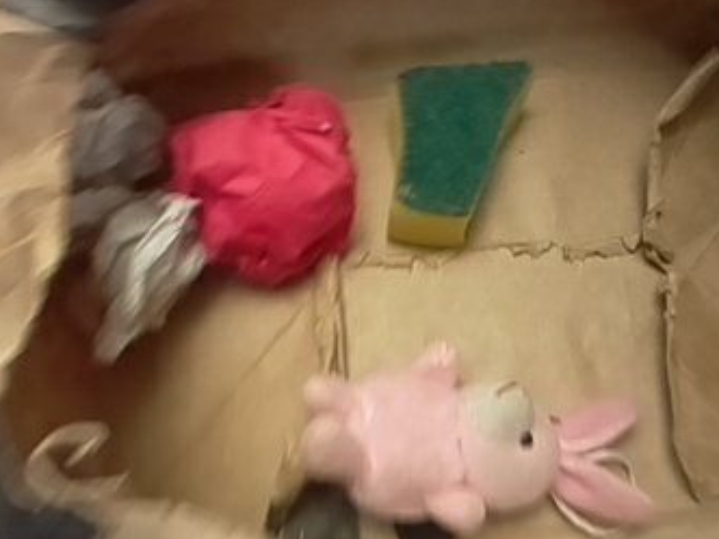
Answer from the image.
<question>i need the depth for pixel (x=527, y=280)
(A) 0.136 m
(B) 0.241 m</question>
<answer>B</answer>
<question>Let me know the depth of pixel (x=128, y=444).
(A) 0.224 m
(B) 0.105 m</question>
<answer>A</answer>
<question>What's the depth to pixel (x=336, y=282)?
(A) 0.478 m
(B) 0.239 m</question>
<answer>B</answer>
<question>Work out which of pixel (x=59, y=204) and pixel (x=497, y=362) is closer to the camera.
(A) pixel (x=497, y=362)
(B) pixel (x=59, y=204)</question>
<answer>B</answer>
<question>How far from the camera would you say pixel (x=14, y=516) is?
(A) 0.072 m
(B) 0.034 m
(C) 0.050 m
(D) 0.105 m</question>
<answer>D</answer>
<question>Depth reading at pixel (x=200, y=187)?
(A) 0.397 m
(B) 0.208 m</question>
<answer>B</answer>
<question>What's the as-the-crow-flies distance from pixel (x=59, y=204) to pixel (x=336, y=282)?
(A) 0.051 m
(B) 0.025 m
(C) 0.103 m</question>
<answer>C</answer>
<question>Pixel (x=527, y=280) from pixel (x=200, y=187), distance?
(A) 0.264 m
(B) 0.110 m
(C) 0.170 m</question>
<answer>B</answer>
